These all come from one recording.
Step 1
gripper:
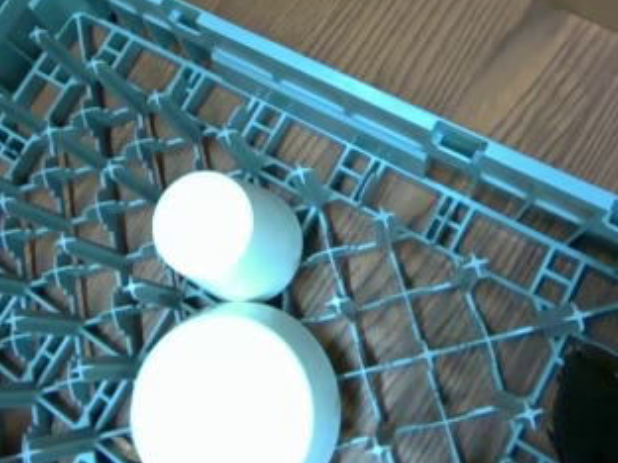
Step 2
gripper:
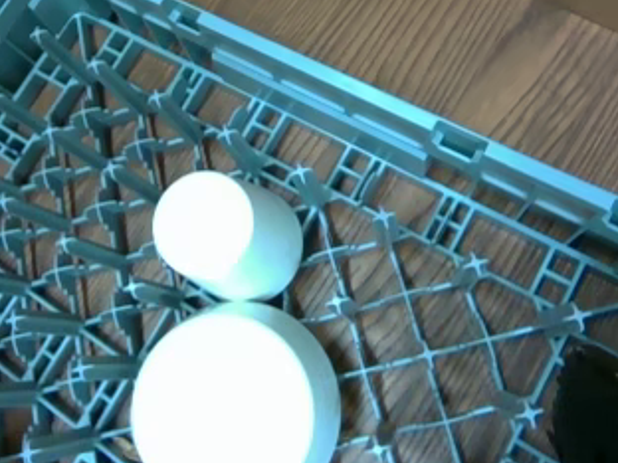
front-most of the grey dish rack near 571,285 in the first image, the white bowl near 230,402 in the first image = white bowl
